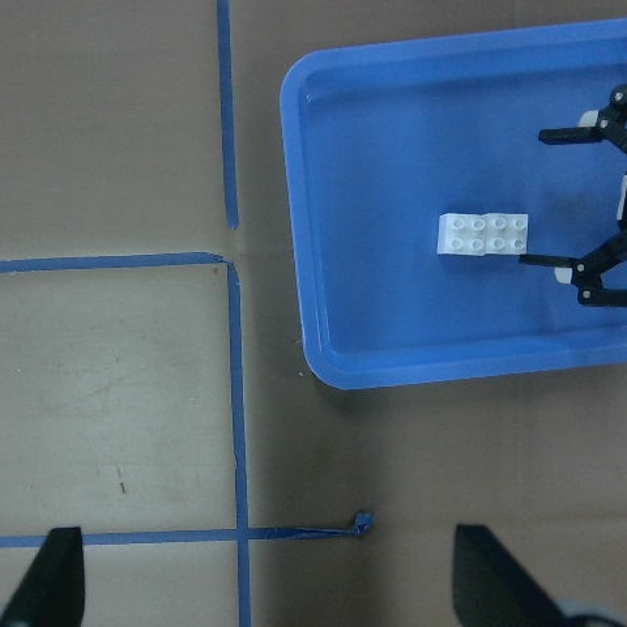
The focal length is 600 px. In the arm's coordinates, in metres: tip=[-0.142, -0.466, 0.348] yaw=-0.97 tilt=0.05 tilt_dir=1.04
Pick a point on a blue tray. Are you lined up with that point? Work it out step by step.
Blue tray: at (408, 133)
Spot straight below the gripper: (248, 357)
Offset right in the picture ~ 0.135 m
Offset up in the picture ~ 0.185 m
Picture right, in the arm's axes = (cos(yaw), sin(yaw)) = (cos(-0.97), sin(-0.97)) = (0.565, -0.825)
Picture up, in the arm's axes = (-sin(yaw), cos(yaw)) = (0.825, 0.565)
Move = offset right * picture right + offset up * picture up = 0.135 * (0.565, -0.825) + 0.185 * (0.825, 0.565) = (0.229, -0.007) m
Target = tip + move = (-0.142, -0.466) + (0.229, -0.007) = (0.087, -0.473) m
Distance to move = sqrt(0.229**2 + (-0.007)**2) = 0.229 m
Lined up (within 0.02 m)? 0.229 >= 0.02, so no
